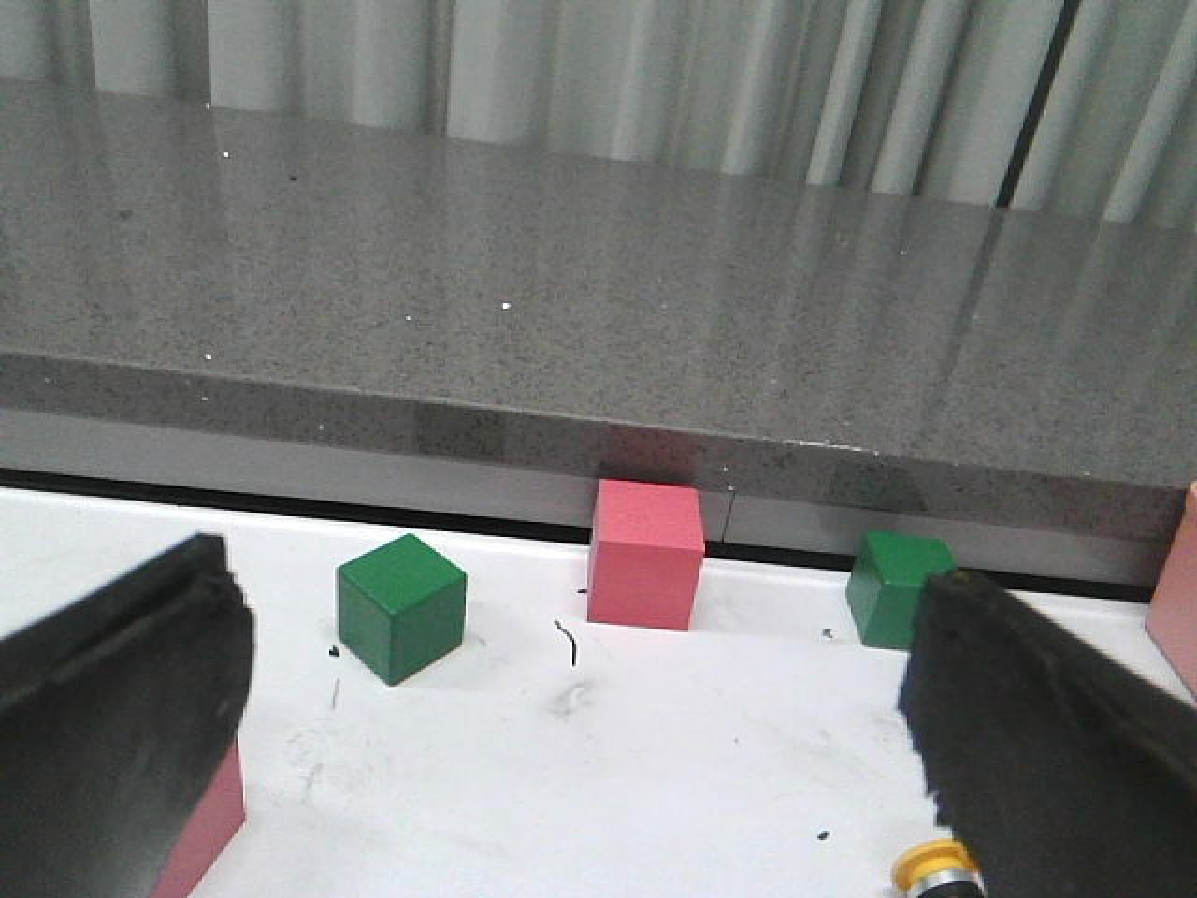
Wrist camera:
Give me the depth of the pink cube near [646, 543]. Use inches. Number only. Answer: 19.6
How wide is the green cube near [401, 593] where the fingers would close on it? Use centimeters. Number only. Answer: 7.4
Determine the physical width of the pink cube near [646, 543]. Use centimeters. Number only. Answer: 6.0
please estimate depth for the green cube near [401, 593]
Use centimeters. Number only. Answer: 45.7
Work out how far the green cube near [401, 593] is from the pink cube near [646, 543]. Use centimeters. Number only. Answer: 13.2
